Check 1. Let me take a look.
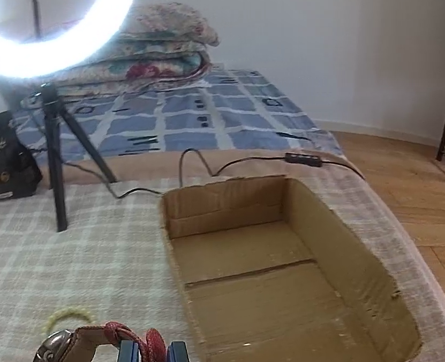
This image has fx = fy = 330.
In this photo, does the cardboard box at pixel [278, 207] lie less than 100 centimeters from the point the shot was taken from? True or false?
True
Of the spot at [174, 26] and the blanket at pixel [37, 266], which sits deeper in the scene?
The spot at [174, 26]
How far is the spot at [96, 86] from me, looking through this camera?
108.8 centimeters
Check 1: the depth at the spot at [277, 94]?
114.8 centimeters
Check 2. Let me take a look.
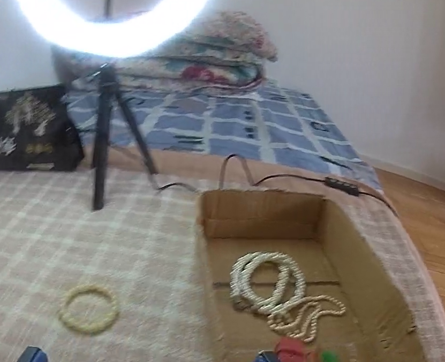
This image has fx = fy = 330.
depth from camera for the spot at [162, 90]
116.2 centimeters
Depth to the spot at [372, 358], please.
25.5 centimeters
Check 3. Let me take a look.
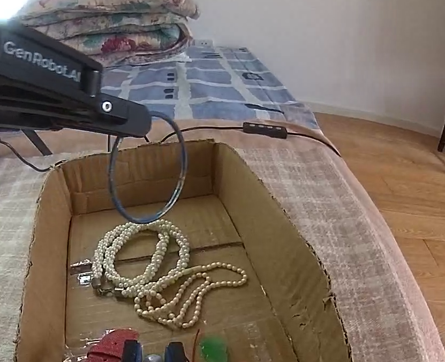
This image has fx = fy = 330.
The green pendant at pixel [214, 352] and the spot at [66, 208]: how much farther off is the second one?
10.7 centimeters
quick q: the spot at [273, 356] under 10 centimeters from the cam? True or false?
False
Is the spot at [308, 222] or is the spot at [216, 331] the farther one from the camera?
The spot at [308, 222]
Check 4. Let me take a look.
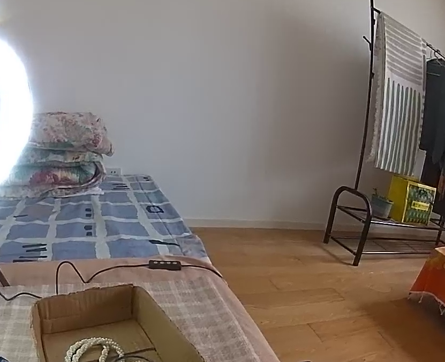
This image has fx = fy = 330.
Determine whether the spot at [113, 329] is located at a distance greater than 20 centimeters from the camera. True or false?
True
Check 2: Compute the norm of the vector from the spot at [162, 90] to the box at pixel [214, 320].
105.6 centimeters
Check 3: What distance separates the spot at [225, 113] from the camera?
62.7 centimeters
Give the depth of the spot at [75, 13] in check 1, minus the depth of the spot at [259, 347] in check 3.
114.5 centimeters
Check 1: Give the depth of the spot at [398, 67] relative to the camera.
163.4 centimeters
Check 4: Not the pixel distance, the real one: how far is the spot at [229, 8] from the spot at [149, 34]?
49.4 centimeters
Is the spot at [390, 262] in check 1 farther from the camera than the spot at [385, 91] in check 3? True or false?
False
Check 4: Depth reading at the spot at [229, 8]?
173.2 centimeters
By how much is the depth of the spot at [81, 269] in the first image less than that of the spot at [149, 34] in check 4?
128.9 centimeters
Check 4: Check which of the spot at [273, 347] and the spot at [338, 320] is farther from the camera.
The spot at [338, 320]
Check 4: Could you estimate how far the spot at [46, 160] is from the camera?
111.0 centimeters
